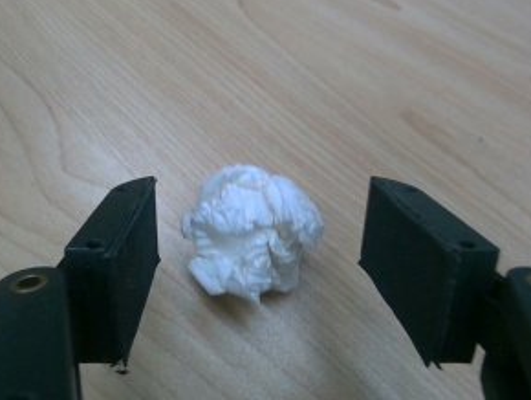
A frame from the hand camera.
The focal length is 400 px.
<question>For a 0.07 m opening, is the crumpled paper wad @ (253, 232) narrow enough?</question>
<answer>yes</answer>
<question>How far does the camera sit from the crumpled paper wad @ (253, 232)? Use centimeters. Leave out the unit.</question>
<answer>9.9</answer>
